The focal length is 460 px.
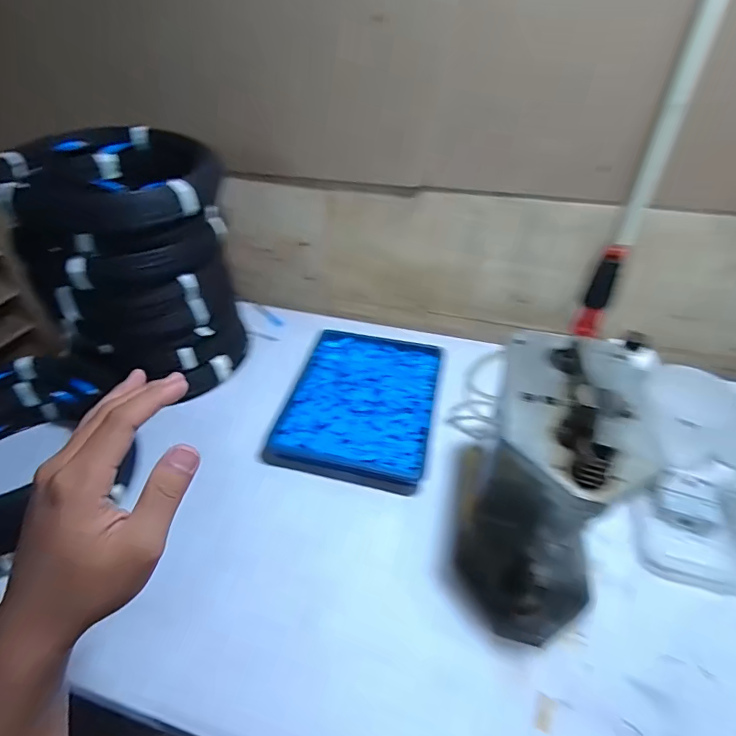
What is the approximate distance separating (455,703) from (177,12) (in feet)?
4.90

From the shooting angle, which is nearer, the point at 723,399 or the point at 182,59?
the point at 723,399

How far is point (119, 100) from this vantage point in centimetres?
107.7

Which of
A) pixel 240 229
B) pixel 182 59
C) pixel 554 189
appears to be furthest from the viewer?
pixel 182 59

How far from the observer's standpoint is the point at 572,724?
16.58 inches

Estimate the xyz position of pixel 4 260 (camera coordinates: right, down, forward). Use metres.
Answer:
(-1.080, -0.317, 1.285)

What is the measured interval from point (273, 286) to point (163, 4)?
73.5 cm

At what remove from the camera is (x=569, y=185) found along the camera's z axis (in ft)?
2.58

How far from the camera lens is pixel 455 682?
0.47 meters

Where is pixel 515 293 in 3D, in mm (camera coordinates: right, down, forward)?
(306, -153, 1019)

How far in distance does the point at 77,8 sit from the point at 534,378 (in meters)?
1.14

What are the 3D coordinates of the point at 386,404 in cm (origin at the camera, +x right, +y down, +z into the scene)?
(2.7, 6.2, 75.8)

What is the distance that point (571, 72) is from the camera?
2.222 feet

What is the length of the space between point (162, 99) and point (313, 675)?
4.378 feet

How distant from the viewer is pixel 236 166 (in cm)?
90.0

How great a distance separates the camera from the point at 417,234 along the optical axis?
3.372 ft

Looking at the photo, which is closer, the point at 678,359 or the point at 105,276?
the point at 105,276

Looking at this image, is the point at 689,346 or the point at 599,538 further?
the point at 689,346

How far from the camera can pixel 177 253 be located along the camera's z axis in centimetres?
65.5

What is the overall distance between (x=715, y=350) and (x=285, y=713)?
0.97 m

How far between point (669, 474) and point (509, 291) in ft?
1.61

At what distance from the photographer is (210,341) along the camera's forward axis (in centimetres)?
76.0

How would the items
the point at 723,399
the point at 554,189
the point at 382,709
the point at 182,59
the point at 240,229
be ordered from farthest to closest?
the point at 182,59 → the point at 240,229 → the point at 554,189 → the point at 723,399 → the point at 382,709
